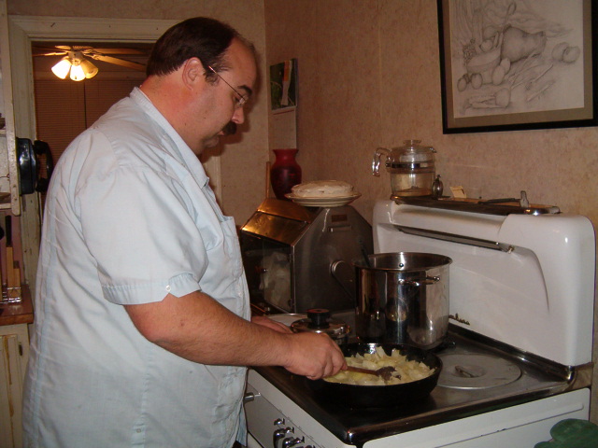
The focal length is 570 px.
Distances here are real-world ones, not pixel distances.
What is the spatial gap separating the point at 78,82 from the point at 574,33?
6180 millimetres

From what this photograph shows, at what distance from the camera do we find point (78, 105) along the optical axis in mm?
6512

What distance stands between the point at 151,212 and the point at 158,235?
40mm

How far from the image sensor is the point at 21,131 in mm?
2629

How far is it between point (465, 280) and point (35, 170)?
198 cm

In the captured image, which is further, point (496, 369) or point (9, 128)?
point (9, 128)

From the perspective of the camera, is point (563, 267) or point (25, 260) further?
point (25, 260)

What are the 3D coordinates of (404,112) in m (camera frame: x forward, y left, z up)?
(1.88, -0.34, 0.37)

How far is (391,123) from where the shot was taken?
6.38ft

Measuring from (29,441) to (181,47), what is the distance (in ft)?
2.77

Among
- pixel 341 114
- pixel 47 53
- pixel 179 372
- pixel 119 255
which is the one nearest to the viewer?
pixel 119 255

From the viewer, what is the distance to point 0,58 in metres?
2.31

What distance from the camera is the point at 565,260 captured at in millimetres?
1153

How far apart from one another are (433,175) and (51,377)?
44.2 inches

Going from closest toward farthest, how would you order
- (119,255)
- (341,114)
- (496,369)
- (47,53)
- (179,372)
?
(119,255) < (179,372) < (496,369) < (341,114) < (47,53)

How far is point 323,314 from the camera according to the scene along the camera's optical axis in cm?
144

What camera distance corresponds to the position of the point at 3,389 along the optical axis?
2291mm

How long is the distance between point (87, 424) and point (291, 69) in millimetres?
1992

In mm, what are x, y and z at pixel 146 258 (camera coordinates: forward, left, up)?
(910, 242, -54)

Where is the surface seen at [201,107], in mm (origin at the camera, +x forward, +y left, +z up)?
(1160, 198, 235)

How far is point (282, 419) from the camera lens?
1.28 metres

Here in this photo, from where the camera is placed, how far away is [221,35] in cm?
115
